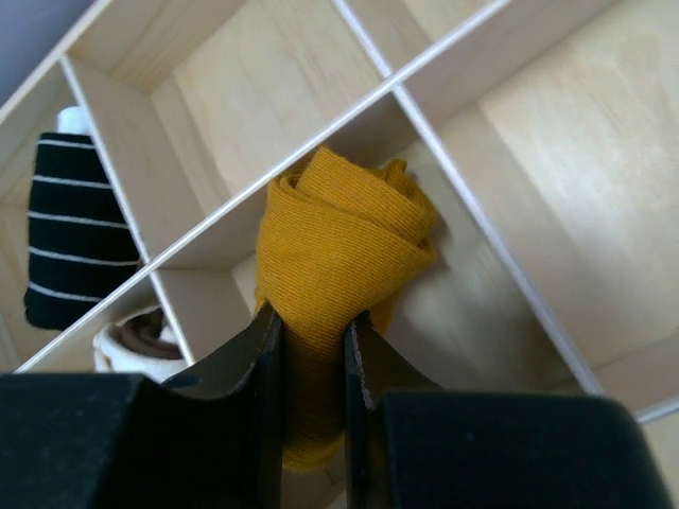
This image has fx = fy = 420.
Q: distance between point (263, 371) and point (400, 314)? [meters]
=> 0.090 m
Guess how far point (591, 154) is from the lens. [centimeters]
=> 14.0 cm
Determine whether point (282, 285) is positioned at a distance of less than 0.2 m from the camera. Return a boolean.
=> True
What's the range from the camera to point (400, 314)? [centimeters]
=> 16.3 cm
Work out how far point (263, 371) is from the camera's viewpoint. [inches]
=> 3.2 in
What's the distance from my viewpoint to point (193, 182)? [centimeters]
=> 20.3 cm
